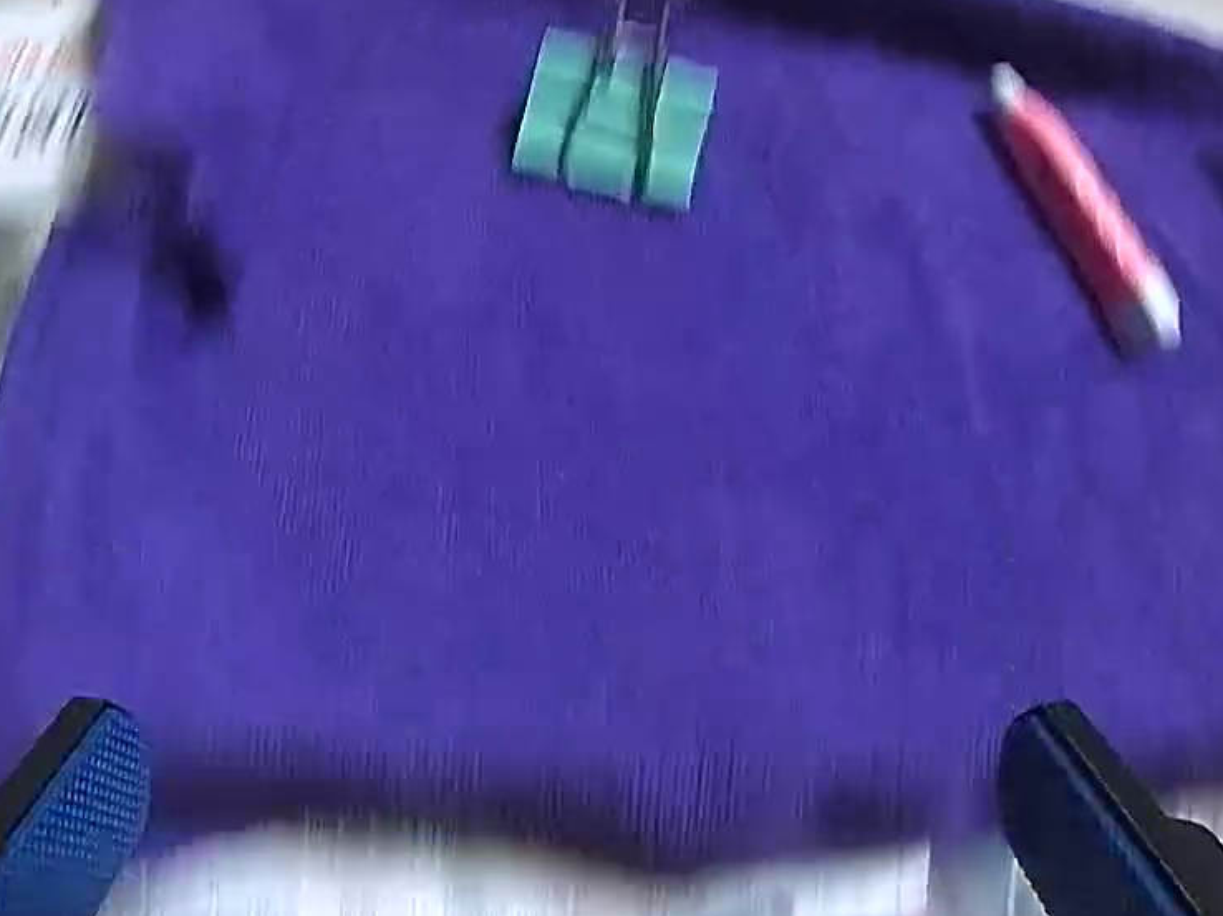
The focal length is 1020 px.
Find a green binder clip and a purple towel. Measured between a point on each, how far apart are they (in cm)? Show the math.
Green binder clip: at (612, 116), depth ~ 21.8 cm
Purple towel: at (428, 482), depth ~ 18.4 cm
Difference in the image plane ~ 8.6 cm
Depth difference = 21.8 - 18.4 = 3.4 cm
Distance = sqrt(difference in the image plane**2 + depth difference**2) = sqrt(8.6**2 + 3.4**2) = 9.2 cm
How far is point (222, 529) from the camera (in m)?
0.16
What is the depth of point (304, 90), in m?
0.22
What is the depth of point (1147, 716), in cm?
14.6
